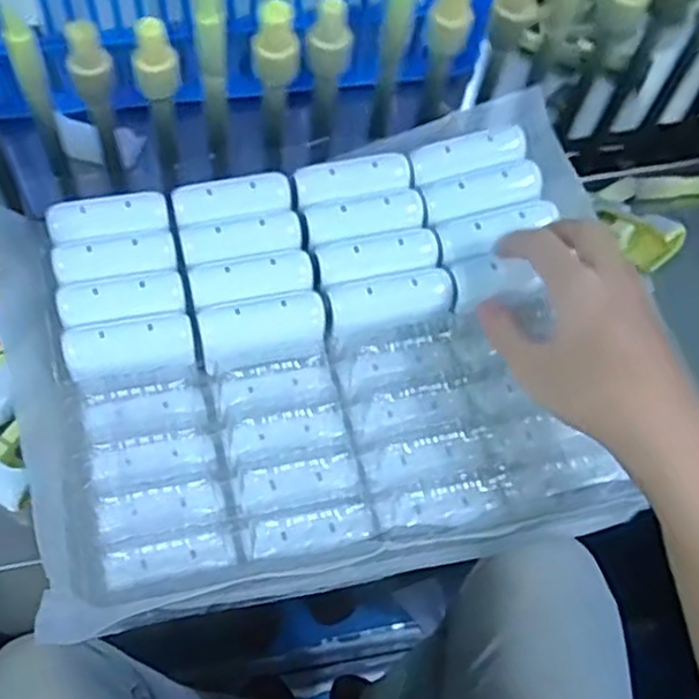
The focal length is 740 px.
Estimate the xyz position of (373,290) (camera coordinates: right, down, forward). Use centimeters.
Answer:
(1.2, -3.3, 46.9)

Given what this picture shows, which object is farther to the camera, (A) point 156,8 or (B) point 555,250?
(A) point 156,8

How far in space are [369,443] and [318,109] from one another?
0.25 m

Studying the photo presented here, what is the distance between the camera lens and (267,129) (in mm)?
545

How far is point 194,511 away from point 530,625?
0.34 metres

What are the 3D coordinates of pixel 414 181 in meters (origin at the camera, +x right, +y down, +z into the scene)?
(0.040, -0.108, 0.532)

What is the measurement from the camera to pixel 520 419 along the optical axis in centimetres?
46.4

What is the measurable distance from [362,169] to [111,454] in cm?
25.0

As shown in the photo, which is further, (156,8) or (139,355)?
(156,8)

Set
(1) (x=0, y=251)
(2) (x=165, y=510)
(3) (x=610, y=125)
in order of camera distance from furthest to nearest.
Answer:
(3) (x=610, y=125) → (1) (x=0, y=251) → (2) (x=165, y=510)

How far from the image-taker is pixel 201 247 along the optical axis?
1.551 ft

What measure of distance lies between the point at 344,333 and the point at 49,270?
189 mm

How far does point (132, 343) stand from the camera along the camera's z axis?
43.3 centimetres

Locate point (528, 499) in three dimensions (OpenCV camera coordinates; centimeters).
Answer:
(10.3, 9.1, 43.9)

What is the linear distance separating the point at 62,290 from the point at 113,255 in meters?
0.04

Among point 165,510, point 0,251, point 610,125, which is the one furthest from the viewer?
point 610,125

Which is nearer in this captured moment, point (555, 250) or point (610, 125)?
point (555, 250)

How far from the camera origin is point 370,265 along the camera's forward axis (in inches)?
19.20

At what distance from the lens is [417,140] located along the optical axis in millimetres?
548

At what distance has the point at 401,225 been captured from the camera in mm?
512

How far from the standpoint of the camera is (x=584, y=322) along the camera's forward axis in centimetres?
40.4

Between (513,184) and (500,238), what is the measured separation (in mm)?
58

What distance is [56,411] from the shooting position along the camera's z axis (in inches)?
16.44
